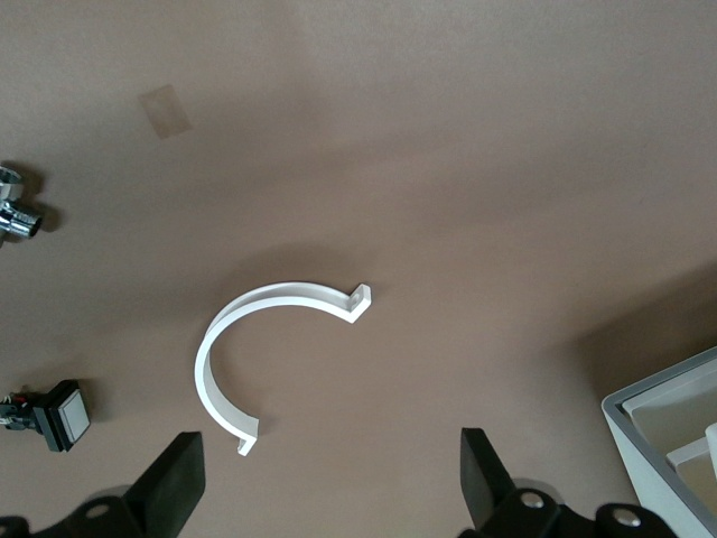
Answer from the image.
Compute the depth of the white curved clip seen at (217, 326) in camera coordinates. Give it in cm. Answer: It's roughly 34.6cm from the lens.
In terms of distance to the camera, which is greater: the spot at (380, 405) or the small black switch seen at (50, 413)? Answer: The spot at (380, 405) is further away.
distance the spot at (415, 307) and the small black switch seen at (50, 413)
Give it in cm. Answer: About 30.8cm, straight-line.
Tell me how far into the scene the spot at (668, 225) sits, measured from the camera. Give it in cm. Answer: 37.2cm from the camera.
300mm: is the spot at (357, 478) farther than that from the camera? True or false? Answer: True
